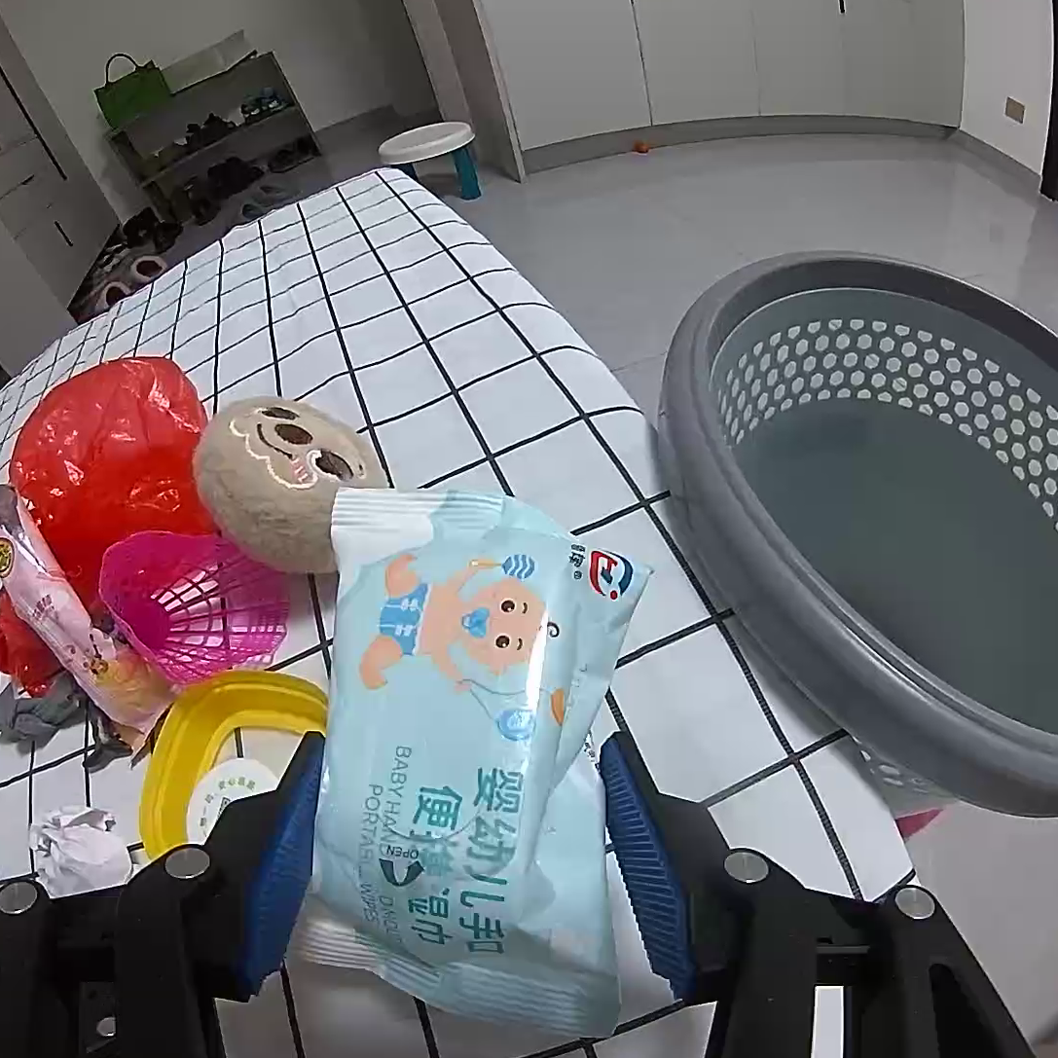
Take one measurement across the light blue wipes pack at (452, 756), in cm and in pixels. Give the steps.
Actual size ~ 4.9 cm
Endpoints: (327, 746), (592, 769)
Apparent size = sqrt((592 - 327)**2 + (769 - 746)**2) = 266 px
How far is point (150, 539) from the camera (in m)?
0.17
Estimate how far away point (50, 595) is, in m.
0.17
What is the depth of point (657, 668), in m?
0.16
